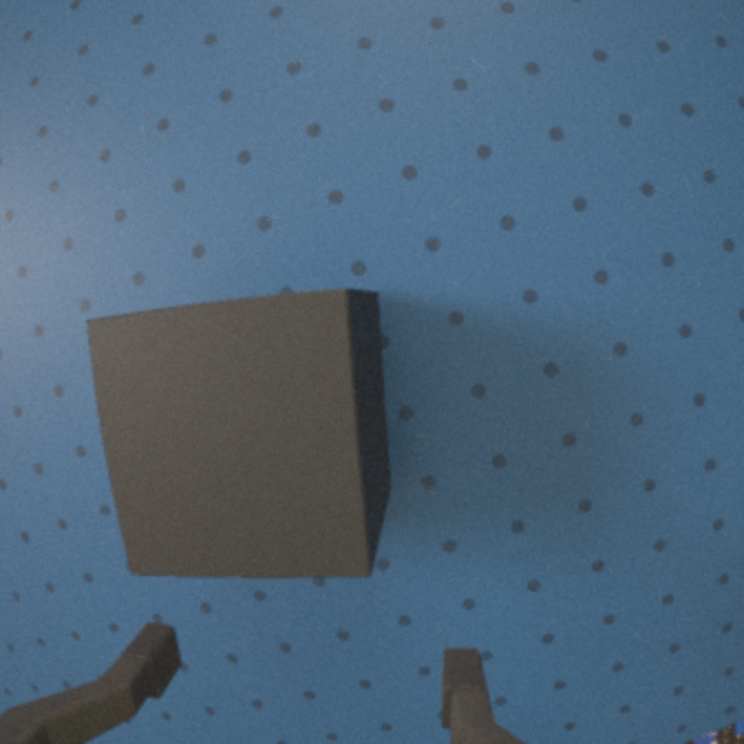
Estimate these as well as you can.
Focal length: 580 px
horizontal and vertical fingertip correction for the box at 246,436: Left by 2.1cm, up by 6.0cm.
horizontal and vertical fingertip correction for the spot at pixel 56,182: Left by 16.0cm, up by 17.5cm.
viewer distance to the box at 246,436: 17.2cm.
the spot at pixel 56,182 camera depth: 23.5cm.
